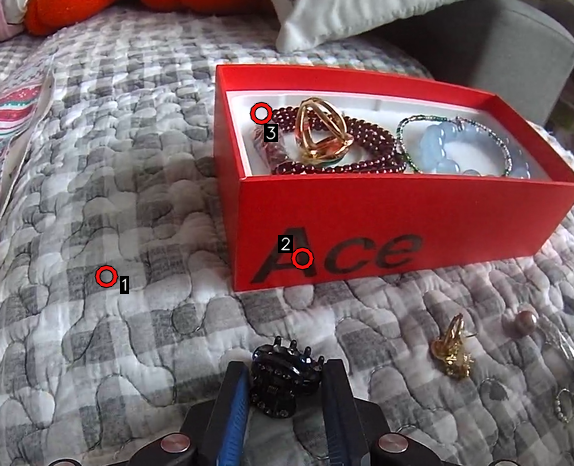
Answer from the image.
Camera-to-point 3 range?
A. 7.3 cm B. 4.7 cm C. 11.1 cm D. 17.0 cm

D

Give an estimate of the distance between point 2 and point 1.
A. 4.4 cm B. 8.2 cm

B

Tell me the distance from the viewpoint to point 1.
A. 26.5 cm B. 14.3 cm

B

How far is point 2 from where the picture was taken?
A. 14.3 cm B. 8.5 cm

A

